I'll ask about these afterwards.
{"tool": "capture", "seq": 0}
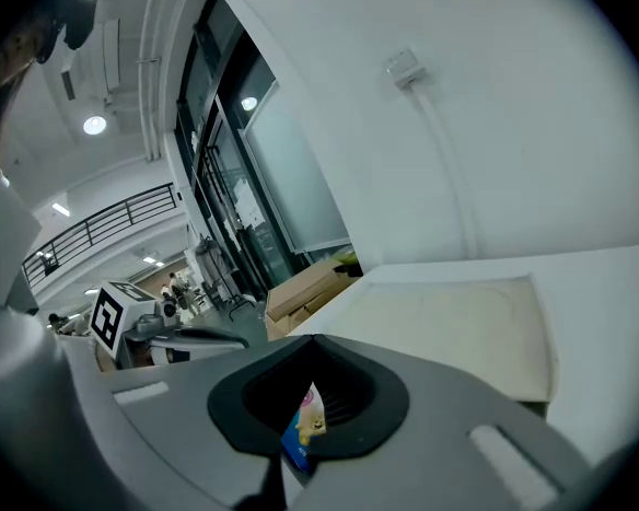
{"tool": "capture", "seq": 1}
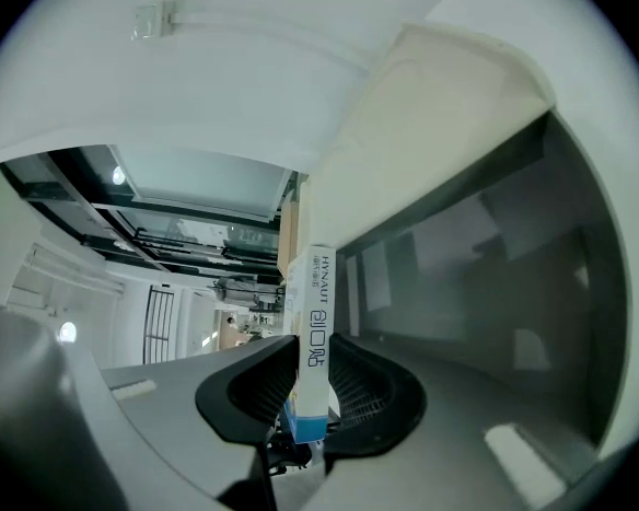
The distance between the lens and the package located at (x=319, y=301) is 11 centimeters.
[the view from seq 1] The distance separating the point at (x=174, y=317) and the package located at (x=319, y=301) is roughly 501 centimeters.
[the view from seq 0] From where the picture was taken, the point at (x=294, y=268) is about 147 centimeters away.
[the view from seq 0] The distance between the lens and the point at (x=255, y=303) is 266 centimeters.
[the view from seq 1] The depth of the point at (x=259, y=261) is 209 centimeters.
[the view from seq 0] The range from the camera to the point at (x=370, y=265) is 58 centimeters.
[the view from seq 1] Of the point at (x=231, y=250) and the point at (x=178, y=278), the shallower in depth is the point at (x=231, y=250).
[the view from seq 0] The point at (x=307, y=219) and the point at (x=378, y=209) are 78 centimeters apart.
